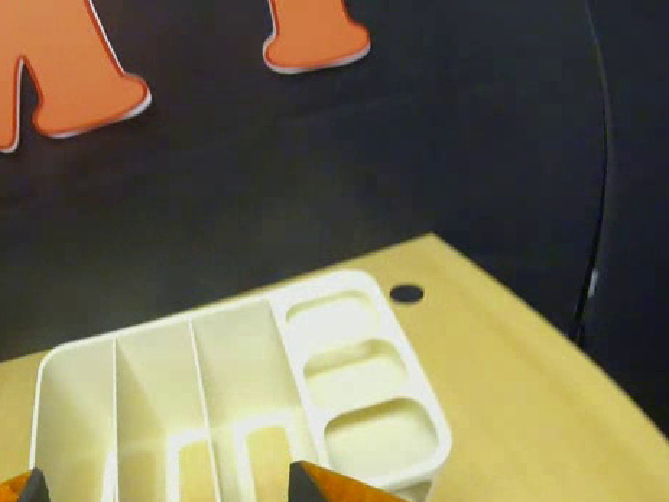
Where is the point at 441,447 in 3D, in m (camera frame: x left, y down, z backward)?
(-0.085, 0.145, -0.290)

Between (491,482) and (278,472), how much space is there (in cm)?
22.1

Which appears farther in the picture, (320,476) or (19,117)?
(19,117)

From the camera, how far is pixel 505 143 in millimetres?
735

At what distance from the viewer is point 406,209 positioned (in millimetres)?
737

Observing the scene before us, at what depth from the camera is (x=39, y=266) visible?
56.5 centimetres

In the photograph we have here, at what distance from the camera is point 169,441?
474mm

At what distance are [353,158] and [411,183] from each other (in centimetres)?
11.3

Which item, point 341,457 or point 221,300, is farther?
point 221,300

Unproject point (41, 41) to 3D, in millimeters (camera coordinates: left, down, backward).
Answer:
(301, -288, -401)

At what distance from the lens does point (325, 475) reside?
0.439ft

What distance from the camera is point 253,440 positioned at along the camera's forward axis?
468mm

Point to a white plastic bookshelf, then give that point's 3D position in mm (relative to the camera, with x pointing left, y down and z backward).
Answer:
(233, 408), at (106, 202, -486)

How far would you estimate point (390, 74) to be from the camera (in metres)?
0.60

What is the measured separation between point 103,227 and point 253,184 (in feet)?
0.72

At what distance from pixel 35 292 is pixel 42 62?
396 mm

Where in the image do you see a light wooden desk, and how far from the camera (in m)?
(522, 408), 0.451 m

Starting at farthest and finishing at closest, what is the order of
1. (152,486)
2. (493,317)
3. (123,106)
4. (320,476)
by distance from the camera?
(493,317)
(123,106)
(152,486)
(320,476)

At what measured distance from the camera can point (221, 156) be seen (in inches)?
22.75
